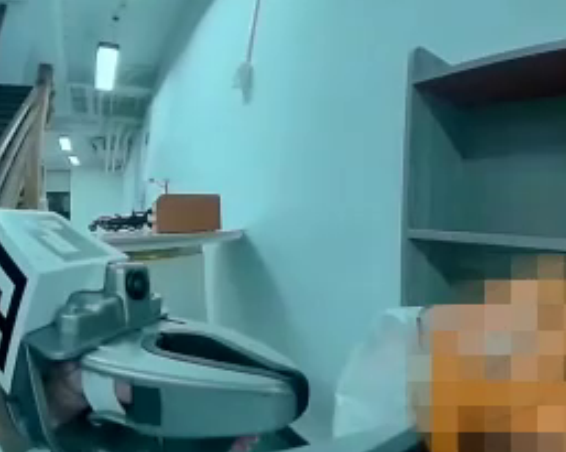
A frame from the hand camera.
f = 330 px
<question>Which is the closer of the two, the point at [302, 142] or the point at [490, 95]?</question>
<answer>the point at [490, 95]</answer>
<question>Could you estimate how much farther the point at [245, 164] is from the camera than the point at [166, 239]? In centimetres, please.</question>
<answer>~57.9 cm</answer>
<question>between the point at [428, 153] and the point at [225, 435] which is further from camera</question>
<answer>the point at [428, 153]</answer>
<question>distance camera the point at [254, 283]
In centimetres, please.</question>
<answer>~128.2 cm</answer>
